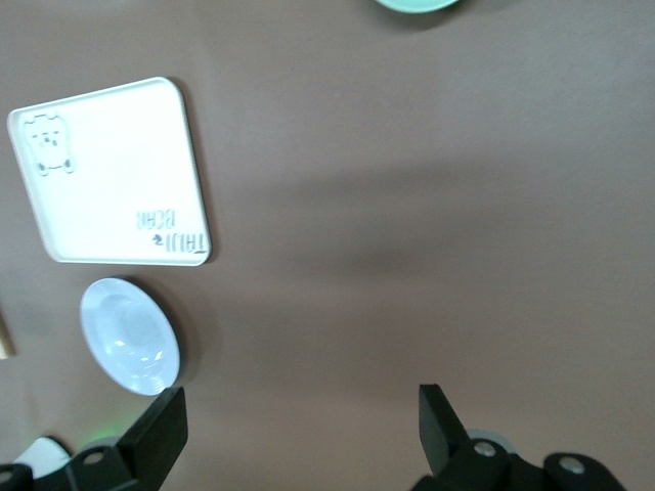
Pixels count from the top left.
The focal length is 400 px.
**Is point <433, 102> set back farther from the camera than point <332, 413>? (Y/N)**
N.

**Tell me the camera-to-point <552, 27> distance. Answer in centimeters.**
About 35.1 centimeters.

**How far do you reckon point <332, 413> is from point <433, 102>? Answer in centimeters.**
About 44.3 centimeters.

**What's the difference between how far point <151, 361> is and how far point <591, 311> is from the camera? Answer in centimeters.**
About 28.2 centimeters.

